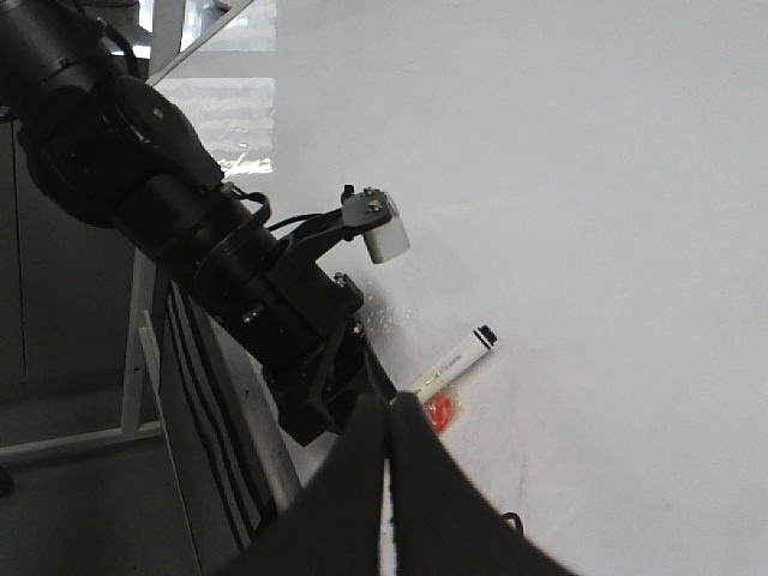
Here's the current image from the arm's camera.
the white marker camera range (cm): 38.3
